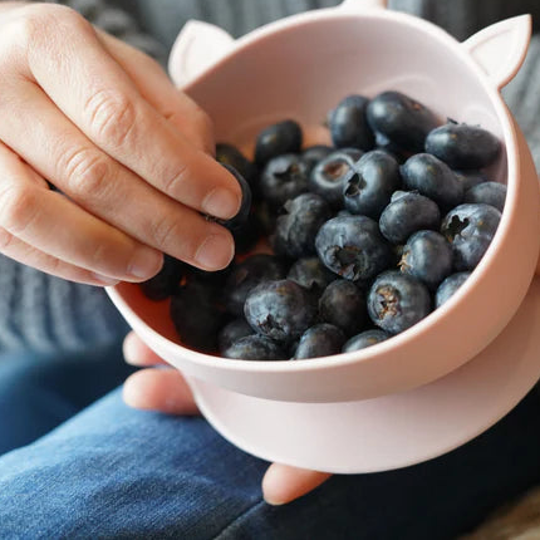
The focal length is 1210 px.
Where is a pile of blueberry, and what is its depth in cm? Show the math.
Position in the image: (343, 234)
Edge pixels: (180, 334), (496, 138)
Apparent span = √((496 − 180)² + (334 − 138)²) = 372 px
Actual span ≈ 9.8 cm
Depth = focal length × actual span ÷ apparent span = 1210 × 9.8 ÷ 372 = 31.9 cm
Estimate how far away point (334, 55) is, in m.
0.356
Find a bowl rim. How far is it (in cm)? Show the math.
Position in the image: (464, 289)
Edge pixels: (279, 372), (445, 33)
Apparent span = √((445 − 279)² + (372 − 33)²) = 377 px
Actual span ≈ 9.2 cm
Depth = focal length × actual span ÷ apparent span = 1210 × 9.2 ÷ 377 = 29.5 cm
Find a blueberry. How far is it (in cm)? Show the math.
Position in the image: (353, 248)
Edge pixels: (318, 232), (389, 263)
Apparent span = √((389 − 318)² + (263 − 232)²) = 77 px
Actual span ≈ 2.0 cm
Depth = focal length × actual span ÷ apparent span = 1210 × 2.0 ÷ 77 = 31.4 cm
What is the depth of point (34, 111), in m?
0.316
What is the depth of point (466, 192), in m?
0.317
